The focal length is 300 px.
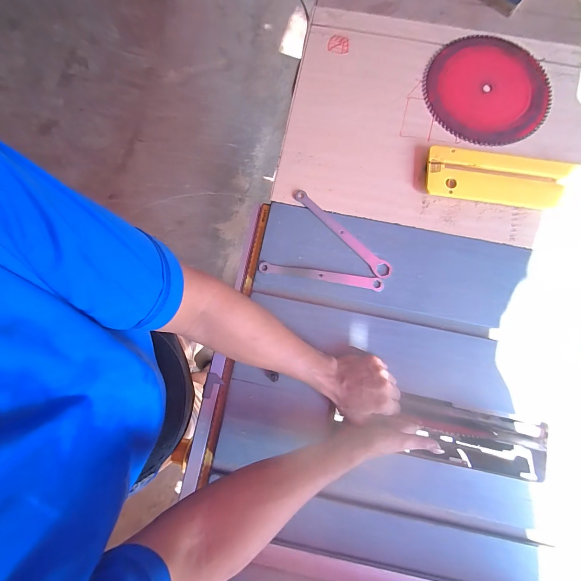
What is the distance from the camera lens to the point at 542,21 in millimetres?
609

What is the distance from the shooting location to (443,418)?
49.2 cm

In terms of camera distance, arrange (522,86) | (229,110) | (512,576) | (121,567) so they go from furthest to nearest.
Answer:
1. (229,110)
2. (522,86)
3. (512,576)
4. (121,567)

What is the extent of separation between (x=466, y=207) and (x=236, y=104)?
4.584 feet

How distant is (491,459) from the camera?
548 millimetres

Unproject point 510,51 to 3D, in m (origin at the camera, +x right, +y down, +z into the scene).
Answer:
(0.442, -0.480, 0.593)

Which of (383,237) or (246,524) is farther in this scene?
(383,237)

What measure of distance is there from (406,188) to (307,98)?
0.26m

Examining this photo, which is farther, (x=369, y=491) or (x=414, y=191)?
(x=414, y=191)

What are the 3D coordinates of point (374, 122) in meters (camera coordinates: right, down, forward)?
(0.162, -0.327, 0.574)

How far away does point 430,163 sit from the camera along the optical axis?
21.27 inches

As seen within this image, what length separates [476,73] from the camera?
58.1cm

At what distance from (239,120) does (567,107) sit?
129.8 centimetres

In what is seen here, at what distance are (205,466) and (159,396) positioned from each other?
0.21 meters

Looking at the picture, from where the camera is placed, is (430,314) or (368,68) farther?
(368,68)

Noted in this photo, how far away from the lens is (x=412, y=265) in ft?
1.71

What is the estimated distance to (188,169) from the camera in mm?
1399

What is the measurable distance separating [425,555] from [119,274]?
58.3 cm

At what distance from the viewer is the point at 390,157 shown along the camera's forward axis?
56.1 centimetres

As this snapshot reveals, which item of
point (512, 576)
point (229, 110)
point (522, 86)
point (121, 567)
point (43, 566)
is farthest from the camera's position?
point (229, 110)

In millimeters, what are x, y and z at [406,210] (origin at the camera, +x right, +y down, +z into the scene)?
(211, -146, 540)

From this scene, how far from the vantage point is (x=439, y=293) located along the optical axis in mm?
516

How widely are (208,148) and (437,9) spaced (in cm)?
106.6
